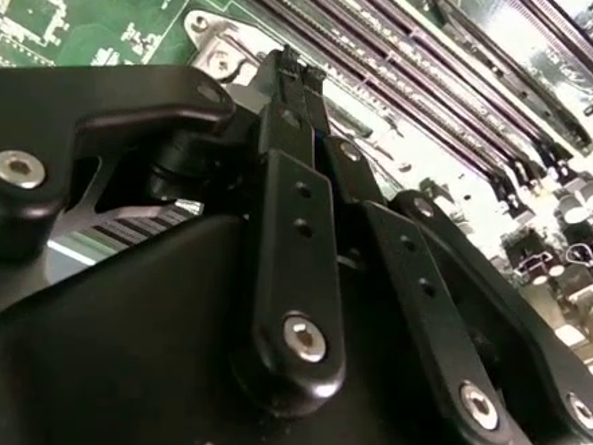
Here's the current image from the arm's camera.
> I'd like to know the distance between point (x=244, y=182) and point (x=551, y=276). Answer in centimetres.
Around 19.1cm, point to point.
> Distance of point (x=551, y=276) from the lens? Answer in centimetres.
Roughly 25.1cm.
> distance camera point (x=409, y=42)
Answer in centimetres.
I'd say 16.9cm.
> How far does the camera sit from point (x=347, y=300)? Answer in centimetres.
It's about 9.5cm away.
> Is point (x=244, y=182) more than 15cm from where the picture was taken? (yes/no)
no
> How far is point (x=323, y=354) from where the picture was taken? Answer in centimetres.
7.0cm or so.
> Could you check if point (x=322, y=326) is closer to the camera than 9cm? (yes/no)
yes
